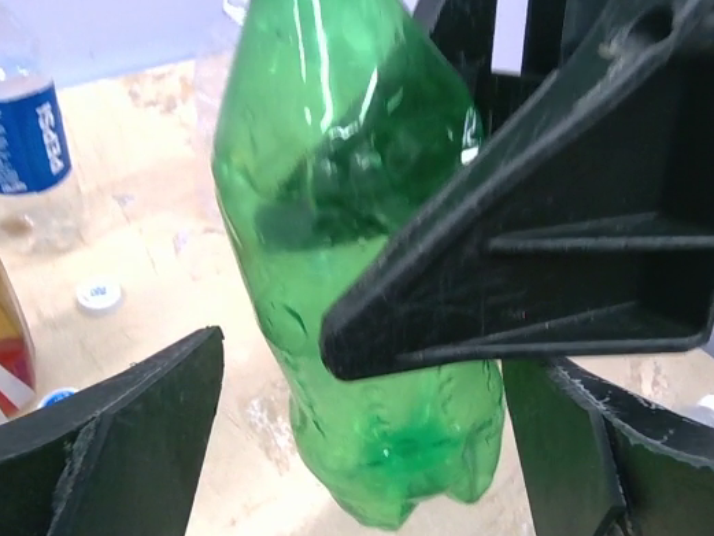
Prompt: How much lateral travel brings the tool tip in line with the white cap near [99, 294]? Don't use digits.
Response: Left: twenty-one centimetres.

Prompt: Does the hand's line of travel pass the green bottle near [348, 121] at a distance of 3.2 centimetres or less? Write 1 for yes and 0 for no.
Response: 0

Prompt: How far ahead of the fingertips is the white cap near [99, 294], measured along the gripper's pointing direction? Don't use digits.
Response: Sixteen centimetres.

